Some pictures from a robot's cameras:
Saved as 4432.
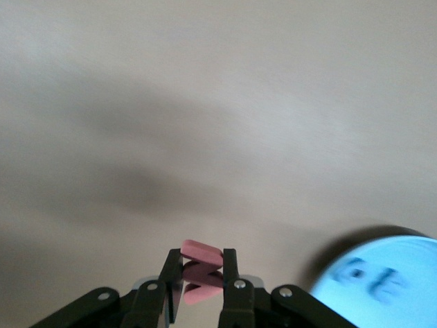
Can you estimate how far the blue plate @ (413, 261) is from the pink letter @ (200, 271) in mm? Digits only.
260
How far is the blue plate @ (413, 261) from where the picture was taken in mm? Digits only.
283
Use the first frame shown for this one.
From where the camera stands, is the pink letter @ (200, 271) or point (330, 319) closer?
point (330, 319)
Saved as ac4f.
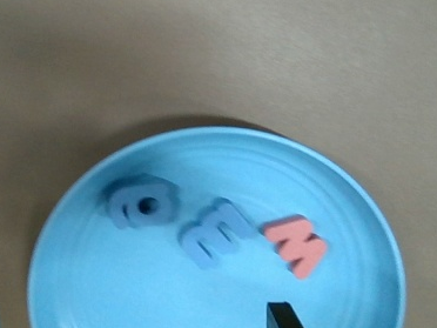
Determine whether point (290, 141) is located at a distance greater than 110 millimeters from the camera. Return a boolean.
true
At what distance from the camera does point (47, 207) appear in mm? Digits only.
245
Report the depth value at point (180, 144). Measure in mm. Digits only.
223
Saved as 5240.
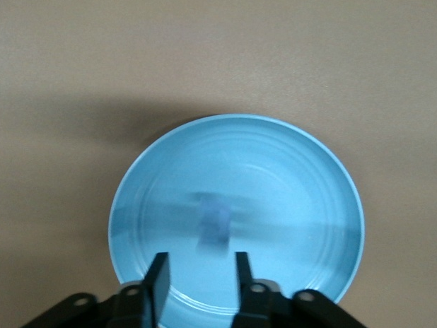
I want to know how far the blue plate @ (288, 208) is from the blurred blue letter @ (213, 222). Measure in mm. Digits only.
63
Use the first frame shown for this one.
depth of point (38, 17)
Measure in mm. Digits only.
238
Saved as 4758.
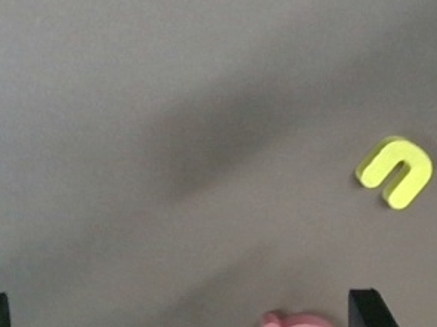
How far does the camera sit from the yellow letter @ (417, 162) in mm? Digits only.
221
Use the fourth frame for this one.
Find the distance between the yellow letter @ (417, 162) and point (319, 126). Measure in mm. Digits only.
39
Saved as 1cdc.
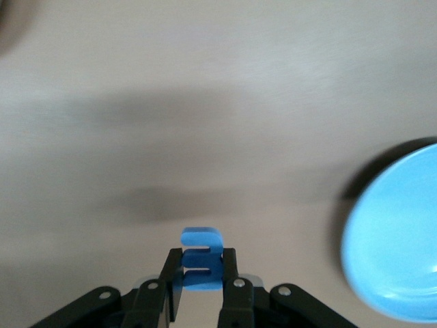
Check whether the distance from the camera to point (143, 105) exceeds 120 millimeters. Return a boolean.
true
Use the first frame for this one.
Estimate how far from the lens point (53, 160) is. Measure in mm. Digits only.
260
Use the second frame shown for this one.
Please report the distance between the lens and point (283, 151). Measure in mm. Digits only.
230
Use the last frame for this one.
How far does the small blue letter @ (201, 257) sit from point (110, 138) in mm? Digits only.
160
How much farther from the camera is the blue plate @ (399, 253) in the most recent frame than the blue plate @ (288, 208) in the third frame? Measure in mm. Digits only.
54
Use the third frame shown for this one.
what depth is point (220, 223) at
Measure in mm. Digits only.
227
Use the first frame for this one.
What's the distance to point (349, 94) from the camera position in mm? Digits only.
258
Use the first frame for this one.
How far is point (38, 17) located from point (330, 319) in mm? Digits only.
309
